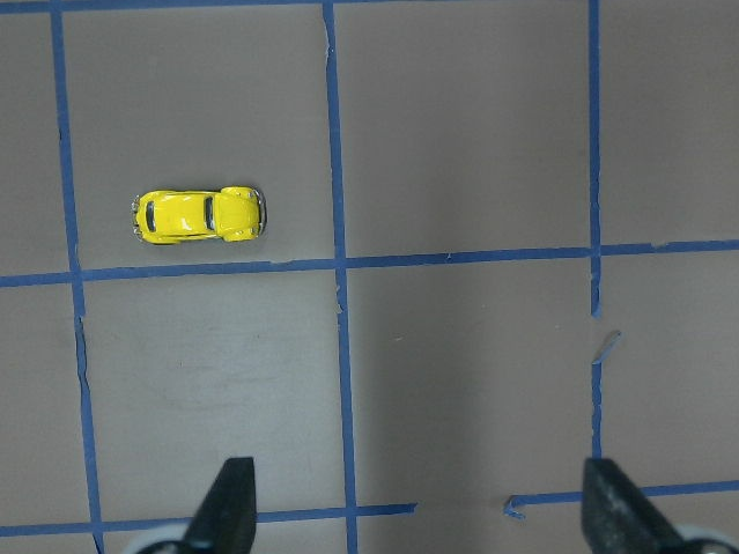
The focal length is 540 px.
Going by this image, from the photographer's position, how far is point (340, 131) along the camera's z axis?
1.604 ft

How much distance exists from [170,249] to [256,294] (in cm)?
8.7

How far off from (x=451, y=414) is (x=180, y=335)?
0.264 meters

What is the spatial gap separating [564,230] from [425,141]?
15.6 cm

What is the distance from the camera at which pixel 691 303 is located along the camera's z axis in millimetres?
512

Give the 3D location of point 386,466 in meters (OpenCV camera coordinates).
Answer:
(0.017, 0.182, 0.513)

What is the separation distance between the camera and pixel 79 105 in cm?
47.8

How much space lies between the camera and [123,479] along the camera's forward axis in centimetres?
50.4

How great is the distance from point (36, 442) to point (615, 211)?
583 mm

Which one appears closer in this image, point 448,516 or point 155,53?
point 155,53

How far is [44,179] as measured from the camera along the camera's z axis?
48.2cm

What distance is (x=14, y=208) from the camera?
1.584 feet

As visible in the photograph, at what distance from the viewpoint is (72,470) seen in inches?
19.74

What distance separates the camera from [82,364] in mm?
495

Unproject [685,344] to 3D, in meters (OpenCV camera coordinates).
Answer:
(0.305, 0.065, 0.515)

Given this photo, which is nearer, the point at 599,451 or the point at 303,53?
the point at 303,53

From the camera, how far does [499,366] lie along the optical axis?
510 mm

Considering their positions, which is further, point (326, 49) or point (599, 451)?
point (599, 451)

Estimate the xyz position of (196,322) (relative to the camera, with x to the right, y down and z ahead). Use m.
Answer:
(-0.160, 0.042, 0.496)

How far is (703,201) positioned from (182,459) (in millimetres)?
550

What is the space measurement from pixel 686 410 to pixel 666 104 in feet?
0.963
